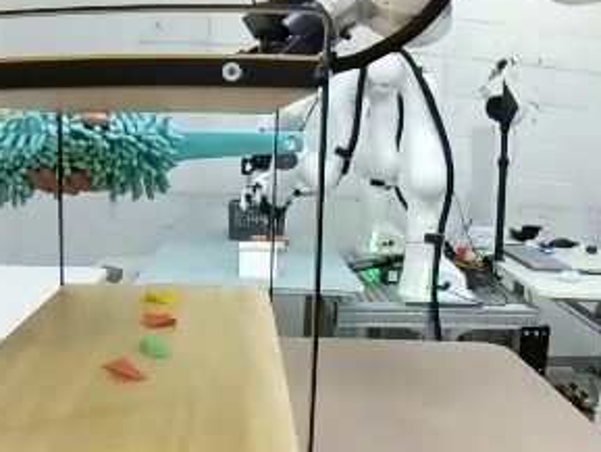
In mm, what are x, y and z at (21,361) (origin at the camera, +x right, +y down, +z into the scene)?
(-178, 84, 451)

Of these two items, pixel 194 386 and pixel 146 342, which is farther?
pixel 146 342

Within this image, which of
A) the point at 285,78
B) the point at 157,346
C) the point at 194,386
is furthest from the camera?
the point at 157,346

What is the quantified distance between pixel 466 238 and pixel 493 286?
1.763 feet

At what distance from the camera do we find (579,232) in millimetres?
3801

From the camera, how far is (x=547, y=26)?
12.180ft

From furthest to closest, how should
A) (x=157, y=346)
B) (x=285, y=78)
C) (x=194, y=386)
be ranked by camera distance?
(x=157, y=346)
(x=194, y=386)
(x=285, y=78)

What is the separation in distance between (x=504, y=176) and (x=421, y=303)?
0.671m

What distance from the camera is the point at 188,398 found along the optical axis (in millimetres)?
403

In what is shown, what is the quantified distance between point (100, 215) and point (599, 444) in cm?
309.3

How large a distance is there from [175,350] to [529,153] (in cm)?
352.0

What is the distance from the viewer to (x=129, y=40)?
11.346 feet

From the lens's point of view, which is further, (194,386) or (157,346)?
(157,346)

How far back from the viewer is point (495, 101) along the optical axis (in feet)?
7.875

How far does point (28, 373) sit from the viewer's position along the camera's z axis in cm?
42.8

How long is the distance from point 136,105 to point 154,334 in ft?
0.730

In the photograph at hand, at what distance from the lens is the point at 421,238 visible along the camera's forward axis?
2139 mm

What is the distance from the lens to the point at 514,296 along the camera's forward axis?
2322mm

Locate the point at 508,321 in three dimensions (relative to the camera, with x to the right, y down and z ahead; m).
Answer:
(0.605, 0.261, 2.104)

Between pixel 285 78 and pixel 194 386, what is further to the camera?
pixel 194 386

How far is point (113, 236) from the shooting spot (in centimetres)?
356.9

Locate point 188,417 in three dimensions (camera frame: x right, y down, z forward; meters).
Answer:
(-0.058, 0.099, 0.376)

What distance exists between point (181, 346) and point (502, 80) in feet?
7.197
